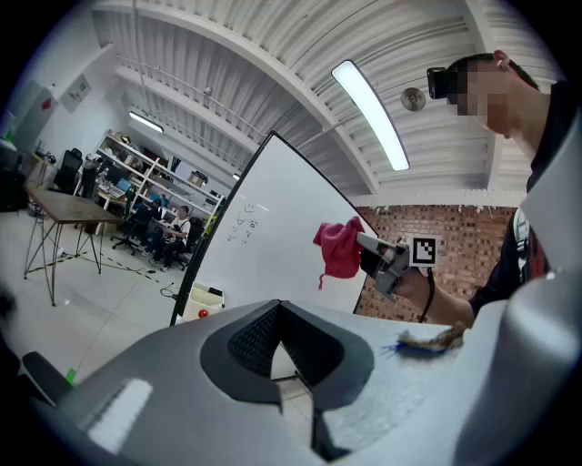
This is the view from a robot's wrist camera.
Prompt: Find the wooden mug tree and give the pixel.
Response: I can't find the wooden mug tree in this picture.

Prompt: How far does the whiteboard at pixel [272, 227] lie from the point of view of this shot in m? Answer in a sentence.
Response: The z-distance from the camera to the whiteboard at pixel [272, 227] is 0.60 m.

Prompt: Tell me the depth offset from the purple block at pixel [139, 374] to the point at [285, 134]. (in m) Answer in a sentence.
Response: The camera can't see the purple block from here.

